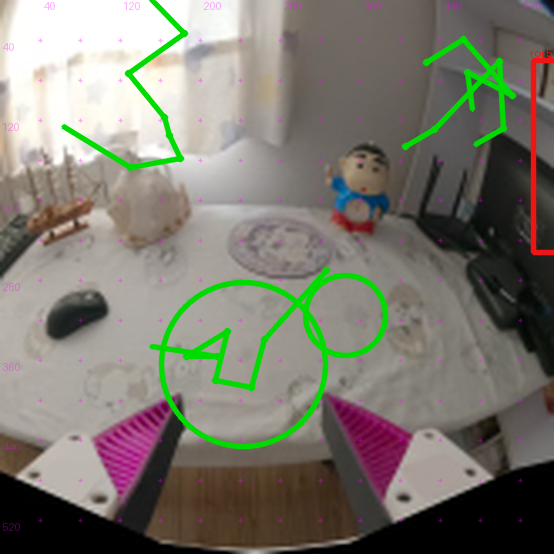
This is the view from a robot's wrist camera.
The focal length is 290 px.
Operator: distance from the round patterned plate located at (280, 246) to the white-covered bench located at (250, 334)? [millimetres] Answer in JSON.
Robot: {"result_mm": 242}
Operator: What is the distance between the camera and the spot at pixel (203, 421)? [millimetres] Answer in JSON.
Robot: {"result_mm": 339}
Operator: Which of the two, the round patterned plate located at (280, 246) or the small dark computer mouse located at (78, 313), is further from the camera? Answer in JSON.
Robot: {"result": "round patterned plate"}
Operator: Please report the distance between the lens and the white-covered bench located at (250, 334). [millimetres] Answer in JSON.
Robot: {"result_mm": 457}
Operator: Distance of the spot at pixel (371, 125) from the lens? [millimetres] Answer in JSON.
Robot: {"result_mm": 832}
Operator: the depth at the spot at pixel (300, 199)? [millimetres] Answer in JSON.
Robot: {"result_mm": 1012}
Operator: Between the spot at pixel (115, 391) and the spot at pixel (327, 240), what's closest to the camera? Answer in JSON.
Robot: {"result": "spot at pixel (115, 391)"}
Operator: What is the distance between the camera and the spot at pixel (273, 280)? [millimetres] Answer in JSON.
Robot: {"result_mm": 556}
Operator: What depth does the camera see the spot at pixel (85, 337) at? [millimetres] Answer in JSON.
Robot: {"result_mm": 396}
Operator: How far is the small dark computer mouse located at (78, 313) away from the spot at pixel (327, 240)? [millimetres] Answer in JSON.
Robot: {"result_mm": 544}
